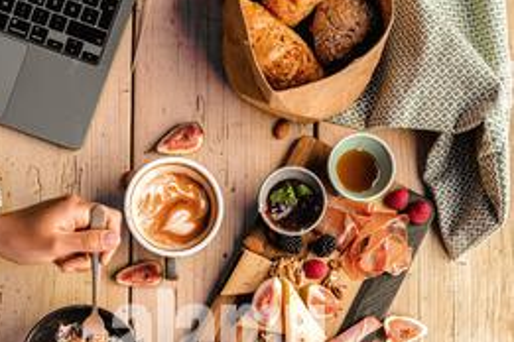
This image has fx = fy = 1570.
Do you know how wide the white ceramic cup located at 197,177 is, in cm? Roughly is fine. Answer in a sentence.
Width-wise, the white ceramic cup located at 197,177 comes in at 10 cm.

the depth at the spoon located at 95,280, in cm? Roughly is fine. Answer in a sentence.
The z-distance from the camera to the spoon located at 95,280 is 152 cm.

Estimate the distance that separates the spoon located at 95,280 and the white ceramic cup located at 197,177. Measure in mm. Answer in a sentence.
Taking depth into account, the spoon located at 95,280 and the white ceramic cup located at 197,177 are 159 mm apart.

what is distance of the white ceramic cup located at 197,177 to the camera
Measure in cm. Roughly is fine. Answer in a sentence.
The white ceramic cup located at 197,177 has a depth from the camera of 158 cm.

